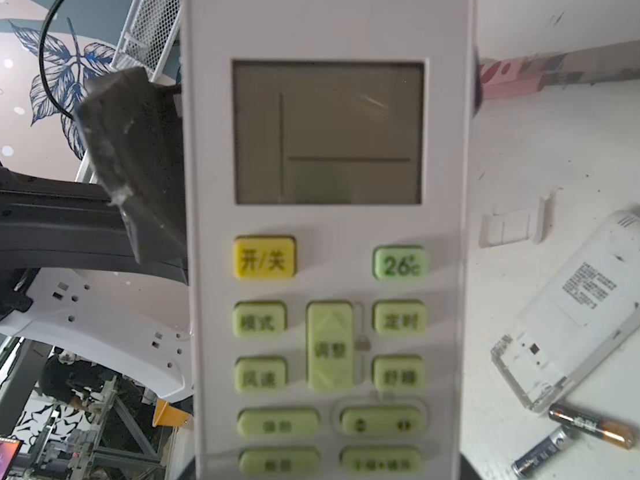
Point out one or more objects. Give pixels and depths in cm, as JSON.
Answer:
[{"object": "small white cover plate", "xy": [513, 223], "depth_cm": 32.2}, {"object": "held remote", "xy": [327, 267], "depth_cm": 7.4}]

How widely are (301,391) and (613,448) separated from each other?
0.740ft

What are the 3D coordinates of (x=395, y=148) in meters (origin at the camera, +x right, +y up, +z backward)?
(0.014, 0.015, -0.071)

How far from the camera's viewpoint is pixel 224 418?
0.077 metres

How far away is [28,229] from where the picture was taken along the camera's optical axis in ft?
0.907

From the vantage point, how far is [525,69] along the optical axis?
346 mm

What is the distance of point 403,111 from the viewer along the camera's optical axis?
70mm

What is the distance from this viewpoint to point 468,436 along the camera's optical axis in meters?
0.287

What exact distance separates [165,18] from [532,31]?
0.462 metres

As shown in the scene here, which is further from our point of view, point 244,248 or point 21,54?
point 21,54

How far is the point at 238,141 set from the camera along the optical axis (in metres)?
0.072

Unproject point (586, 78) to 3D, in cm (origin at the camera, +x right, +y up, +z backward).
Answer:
(21.4, 12.1, -30.7)

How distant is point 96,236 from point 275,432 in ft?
0.840

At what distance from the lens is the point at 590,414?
223 mm

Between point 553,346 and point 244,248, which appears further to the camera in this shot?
point 553,346

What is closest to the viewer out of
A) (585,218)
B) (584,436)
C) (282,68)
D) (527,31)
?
(282,68)

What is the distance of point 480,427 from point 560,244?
13.9cm

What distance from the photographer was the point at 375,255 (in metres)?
0.073
